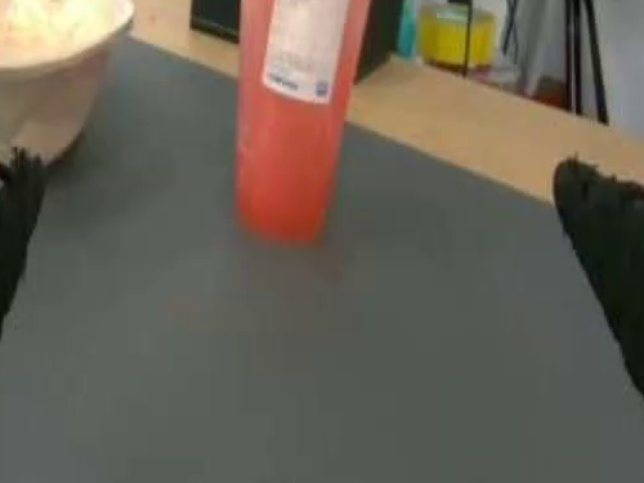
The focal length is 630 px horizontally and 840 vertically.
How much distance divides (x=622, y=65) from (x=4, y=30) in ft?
8.333

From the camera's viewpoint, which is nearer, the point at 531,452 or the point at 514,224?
the point at 531,452

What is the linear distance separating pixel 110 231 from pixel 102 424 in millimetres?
123

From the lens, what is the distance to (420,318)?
338mm

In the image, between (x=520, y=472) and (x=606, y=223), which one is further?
(x=520, y=472)

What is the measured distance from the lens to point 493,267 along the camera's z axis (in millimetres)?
392

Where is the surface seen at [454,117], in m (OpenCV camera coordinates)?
(0.121, -0.088, 0.597)

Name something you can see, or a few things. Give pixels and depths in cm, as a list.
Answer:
- tall red cup (313, 9): 31.1 cm

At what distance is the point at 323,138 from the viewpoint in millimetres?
346

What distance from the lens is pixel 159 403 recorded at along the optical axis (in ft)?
0.846

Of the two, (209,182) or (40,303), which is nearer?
(40,303)

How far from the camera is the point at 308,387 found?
0.931ft

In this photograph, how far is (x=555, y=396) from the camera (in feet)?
1.025

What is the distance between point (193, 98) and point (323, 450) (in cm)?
31.6

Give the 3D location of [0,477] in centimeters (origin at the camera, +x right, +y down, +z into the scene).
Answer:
(-11.4, 6.3, 21.6)

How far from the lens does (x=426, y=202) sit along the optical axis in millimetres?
444

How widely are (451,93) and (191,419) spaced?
1.536 feet

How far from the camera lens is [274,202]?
1.174 ft
